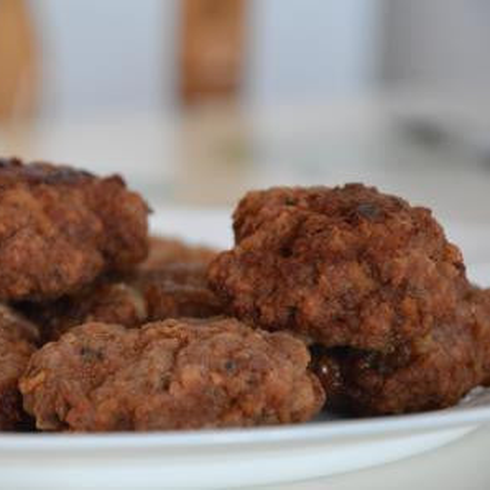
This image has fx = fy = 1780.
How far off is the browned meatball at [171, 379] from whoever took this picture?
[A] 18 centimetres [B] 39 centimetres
B
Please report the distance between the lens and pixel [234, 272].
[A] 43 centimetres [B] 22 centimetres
A
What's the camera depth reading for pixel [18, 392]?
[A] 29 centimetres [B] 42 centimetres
B
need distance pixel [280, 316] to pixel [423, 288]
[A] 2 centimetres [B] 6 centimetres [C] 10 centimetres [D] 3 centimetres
D
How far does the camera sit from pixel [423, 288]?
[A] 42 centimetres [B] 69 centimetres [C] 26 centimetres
A
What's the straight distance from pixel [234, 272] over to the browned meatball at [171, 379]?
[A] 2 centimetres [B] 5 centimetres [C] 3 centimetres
B
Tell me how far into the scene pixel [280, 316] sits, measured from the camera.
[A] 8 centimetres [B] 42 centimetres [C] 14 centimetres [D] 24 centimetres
B
